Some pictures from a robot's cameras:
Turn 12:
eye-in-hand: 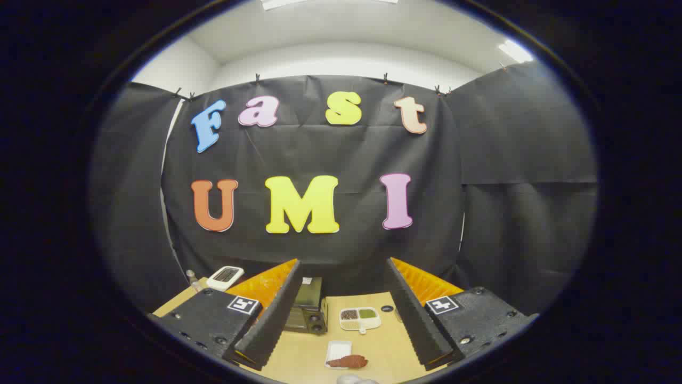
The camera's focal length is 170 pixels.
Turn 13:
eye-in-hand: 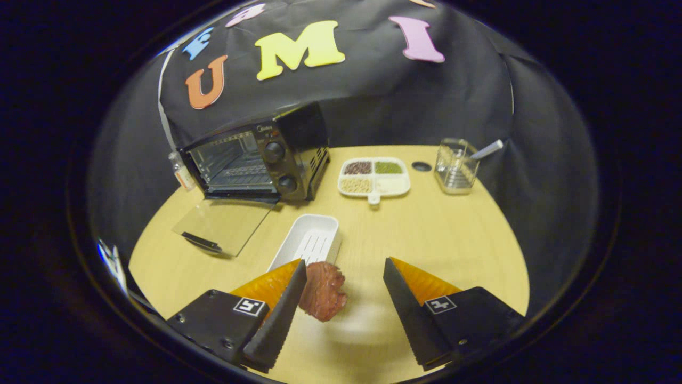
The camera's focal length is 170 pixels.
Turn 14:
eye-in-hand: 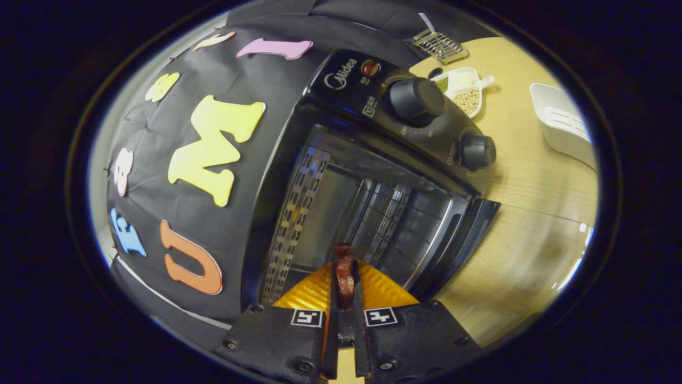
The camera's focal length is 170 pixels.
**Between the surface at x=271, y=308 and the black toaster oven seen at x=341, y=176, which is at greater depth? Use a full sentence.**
Of the surface at x=271, y=308 and the black toaster oven seen at x=341, y=176, the one with the larger depth is the black toaster oven seen at x=341, y=176.

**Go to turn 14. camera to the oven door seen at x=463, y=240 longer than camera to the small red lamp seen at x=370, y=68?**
Yep.

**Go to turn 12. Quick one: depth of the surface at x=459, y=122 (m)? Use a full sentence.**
From the lens, the surface at x=459, y=122 is about 0.798 meters away.

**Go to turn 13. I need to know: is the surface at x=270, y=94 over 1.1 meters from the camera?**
Nope.

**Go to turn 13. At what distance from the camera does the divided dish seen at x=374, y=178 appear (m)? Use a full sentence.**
The divided dish seen at x=374, y=178 appears at a camera distance of 0.383 meters.

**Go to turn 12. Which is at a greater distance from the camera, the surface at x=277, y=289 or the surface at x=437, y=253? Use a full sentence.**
Of the surface at x=277, y=289 and the surface at x=437, y=253, the more remote from the camera is the surface at x=437, y=253.

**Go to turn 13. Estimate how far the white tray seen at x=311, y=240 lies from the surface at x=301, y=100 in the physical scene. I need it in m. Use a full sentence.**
The 3D distance between the surface at x=301, y=100 and the white tray seen at x=311, y=240 comes to 0.568 meters.

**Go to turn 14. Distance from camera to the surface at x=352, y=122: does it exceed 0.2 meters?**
Nope.

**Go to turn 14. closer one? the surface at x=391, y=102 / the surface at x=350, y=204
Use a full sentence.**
Between the surface at x=350, y=204 and the surface at x=391, y=102, the nearer to the camera turns out to be the surface at x=391, y=102.

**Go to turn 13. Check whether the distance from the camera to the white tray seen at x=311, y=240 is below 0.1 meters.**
Nope.

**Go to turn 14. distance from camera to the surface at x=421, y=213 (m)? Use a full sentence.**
As far as I can tell, the surface at x=421, y=213 is 0.175 meters from the camera.

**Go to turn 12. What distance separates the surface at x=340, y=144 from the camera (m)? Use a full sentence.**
The estimated depth of the surface at x=340, y=144 from the camera is 0.813 meters.

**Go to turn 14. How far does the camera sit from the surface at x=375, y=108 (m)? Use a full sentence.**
The surface at x=375, y=108 is at a depth of 0.081 meters.

